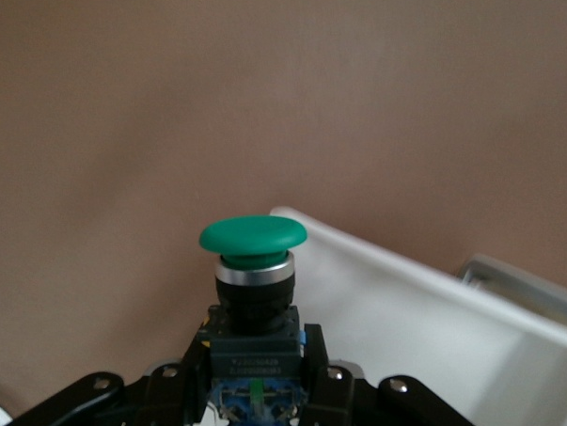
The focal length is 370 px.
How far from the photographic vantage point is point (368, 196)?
29.9 centimetres

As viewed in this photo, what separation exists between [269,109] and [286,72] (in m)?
0.03

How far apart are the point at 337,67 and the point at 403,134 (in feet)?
0.25

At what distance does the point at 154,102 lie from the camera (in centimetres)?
29.9

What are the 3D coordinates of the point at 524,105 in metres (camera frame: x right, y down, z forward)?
(0.192, -0.085, 0.285)

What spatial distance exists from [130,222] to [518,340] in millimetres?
332

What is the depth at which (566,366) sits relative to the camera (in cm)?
28.1

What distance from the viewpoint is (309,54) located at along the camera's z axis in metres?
0.29

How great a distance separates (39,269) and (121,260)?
0.07 meters

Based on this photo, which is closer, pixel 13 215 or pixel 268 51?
pixel 268 51

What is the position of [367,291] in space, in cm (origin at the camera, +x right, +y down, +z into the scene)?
(7.1, 6.6, 30.6)

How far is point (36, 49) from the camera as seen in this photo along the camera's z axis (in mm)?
298

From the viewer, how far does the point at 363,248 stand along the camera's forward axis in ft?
1.00

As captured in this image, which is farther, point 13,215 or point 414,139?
point 13,215

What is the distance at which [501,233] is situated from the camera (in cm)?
29.7

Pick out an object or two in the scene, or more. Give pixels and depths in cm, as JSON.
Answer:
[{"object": "green-capped button", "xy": [254, 234], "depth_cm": 12.5}]

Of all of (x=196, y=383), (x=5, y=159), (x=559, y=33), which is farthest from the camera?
(x=5, y=159)

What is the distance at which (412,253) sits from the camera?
303 mm
